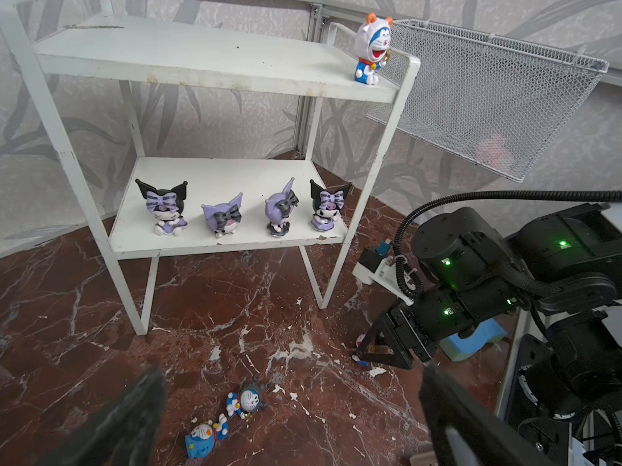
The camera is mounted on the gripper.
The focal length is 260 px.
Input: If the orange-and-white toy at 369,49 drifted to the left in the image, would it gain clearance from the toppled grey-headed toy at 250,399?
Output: no
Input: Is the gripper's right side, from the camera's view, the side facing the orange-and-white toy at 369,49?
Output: yes
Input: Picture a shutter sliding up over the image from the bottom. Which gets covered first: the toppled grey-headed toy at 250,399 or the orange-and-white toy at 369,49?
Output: the toppled grey-headed toy
